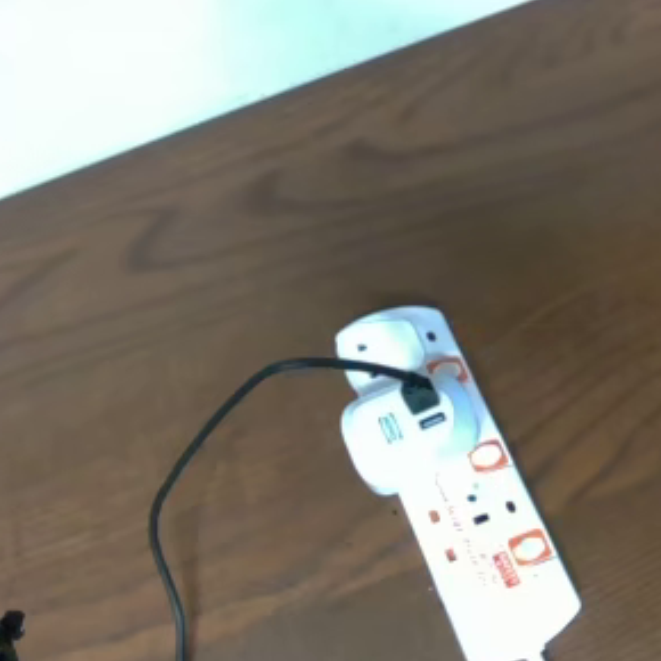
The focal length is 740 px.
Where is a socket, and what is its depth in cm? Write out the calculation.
Position in the image: (484, 532)
Edge pixels: (435, 586), (548, 532)
Size in pixels = sqrt((548 - 435)**2 + (586 - 532)**2) = 125 px
Real size ~ 6.9 cm
Depth = focal length * real size / size in pixels = 740 * 6.9 / 125 = 40.8 cm
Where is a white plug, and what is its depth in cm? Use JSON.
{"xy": [386, 441], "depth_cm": 38.3}
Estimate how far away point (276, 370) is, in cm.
46.2
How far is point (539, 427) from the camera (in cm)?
44.4
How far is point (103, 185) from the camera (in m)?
0.530
